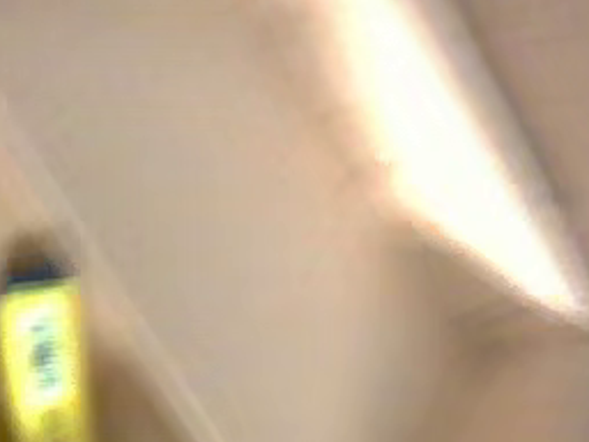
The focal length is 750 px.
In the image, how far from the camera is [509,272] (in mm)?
279

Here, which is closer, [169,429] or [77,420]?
[77,420]

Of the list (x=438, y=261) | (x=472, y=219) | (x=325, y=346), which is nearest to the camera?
(x=325, y=346)

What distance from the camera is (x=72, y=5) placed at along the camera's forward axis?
0.631ft

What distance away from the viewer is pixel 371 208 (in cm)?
27.4

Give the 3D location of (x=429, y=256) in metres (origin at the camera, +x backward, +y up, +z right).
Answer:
(-0.296, -0.014, 0.051)

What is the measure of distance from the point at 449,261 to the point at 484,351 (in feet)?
0.140

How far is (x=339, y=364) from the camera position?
0.749 feet

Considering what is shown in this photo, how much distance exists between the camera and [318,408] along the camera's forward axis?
0.214 m

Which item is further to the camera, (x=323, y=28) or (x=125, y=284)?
(x=323, y=28)

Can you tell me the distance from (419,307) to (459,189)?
45 millimetres

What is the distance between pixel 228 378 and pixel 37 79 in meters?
0.089

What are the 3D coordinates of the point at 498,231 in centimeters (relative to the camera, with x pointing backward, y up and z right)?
(-27.2, -0.4, 7.1)

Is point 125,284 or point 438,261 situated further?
point 438,261

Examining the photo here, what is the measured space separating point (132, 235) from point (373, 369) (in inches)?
3.88

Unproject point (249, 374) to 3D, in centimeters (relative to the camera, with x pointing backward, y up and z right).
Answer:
(-19.7, -4.1, -1.2)

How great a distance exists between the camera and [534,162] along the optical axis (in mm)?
318

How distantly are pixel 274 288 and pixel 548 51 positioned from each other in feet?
0.568

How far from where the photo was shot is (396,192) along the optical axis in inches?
11.12

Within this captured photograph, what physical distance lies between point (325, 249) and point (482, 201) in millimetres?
64

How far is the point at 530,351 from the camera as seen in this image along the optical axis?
31.8 cm

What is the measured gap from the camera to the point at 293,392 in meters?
0.208

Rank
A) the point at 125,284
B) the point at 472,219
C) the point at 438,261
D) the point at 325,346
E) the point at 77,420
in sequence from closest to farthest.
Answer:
the point at 125,284, the point at 325,346, the point at 77,420, the point at 472,219, the point at 438,261
